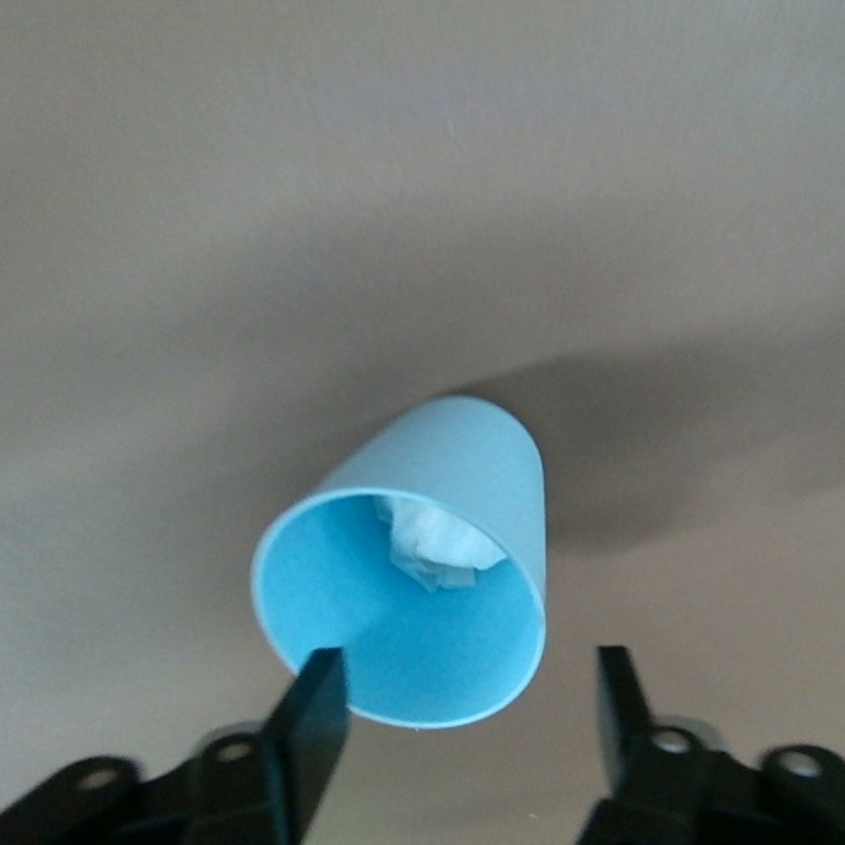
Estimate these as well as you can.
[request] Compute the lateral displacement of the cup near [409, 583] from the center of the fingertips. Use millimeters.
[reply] Left 24 millimeters.
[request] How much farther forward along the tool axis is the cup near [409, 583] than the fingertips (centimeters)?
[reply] 6.3 centimeters.
